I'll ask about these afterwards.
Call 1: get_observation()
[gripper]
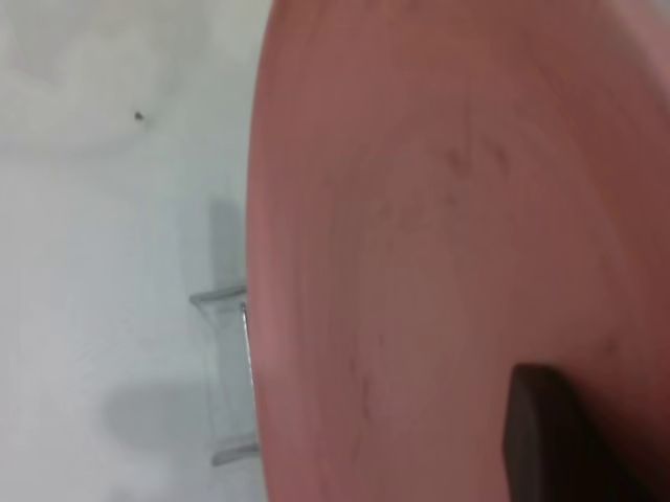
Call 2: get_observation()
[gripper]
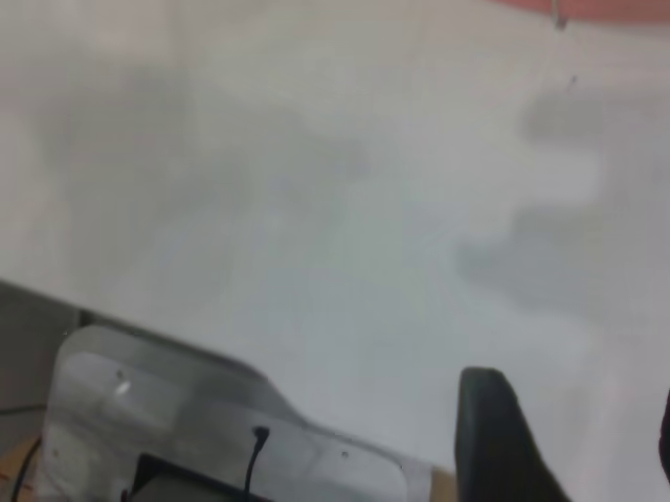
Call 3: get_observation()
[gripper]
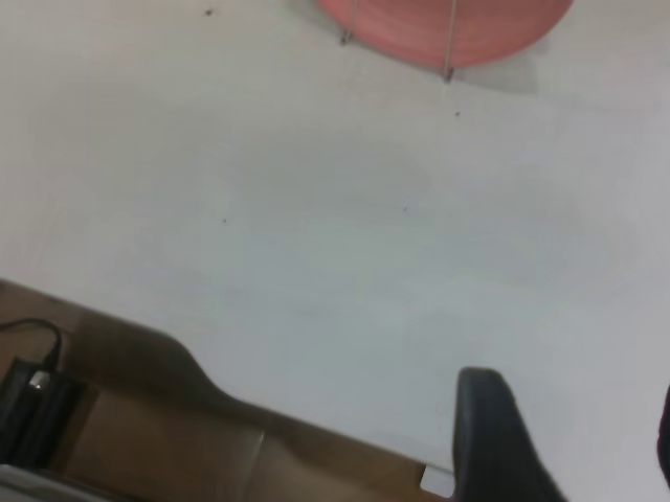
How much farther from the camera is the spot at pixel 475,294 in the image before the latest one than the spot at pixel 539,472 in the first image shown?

28.2cm

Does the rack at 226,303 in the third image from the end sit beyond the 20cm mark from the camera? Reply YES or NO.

YES

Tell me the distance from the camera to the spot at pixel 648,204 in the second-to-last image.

34.3cm

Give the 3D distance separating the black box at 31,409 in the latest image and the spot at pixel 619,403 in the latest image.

110.8cm

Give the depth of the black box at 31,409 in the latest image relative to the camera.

120.6cm

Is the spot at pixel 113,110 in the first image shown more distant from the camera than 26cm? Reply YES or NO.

YES

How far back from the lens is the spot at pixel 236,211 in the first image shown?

37.9cm

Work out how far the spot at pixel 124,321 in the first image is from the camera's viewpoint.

34.5cm

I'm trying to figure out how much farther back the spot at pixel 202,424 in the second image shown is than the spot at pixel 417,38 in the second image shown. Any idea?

8.0cm

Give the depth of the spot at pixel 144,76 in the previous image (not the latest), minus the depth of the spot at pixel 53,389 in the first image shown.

7.5cm

